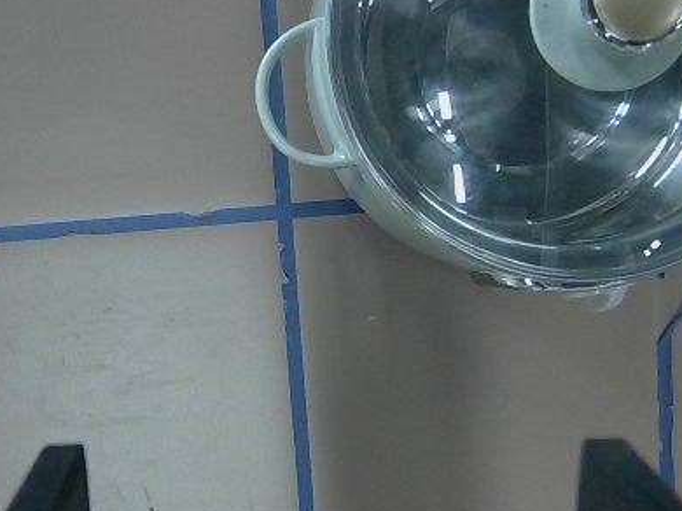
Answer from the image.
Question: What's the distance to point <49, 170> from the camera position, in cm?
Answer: About 50.1 cm.

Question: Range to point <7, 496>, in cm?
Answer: Looks like 51.8 cm.

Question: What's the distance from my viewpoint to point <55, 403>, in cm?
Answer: Maybe 51.5 cm.

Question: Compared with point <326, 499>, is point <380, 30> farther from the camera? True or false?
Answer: false

